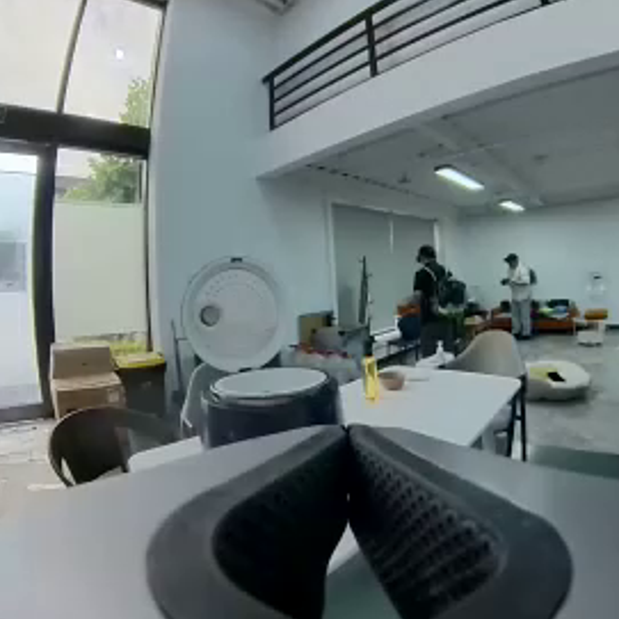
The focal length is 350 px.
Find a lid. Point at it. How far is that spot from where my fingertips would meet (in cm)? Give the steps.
Where the fingertips would meet: pixel (371, 420), depth ≈ 11.0 cm
Lid: pixel (234, 300), depth ≈ 99.1 cm
Ahead = object depth - fingertip depth = 99.1 - 11.0 = 88.1 cm
Right of the fingertips ≈ -34.2 cm
Down from the fingertips ≈ 6.1 cm
Distance = √(ahead² + right² + down²) = √(88.1² + (-34.2)² + 6.1²) = 94.7 cm
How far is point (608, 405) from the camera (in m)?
3.97
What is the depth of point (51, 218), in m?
3.33
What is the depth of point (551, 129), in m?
4.26
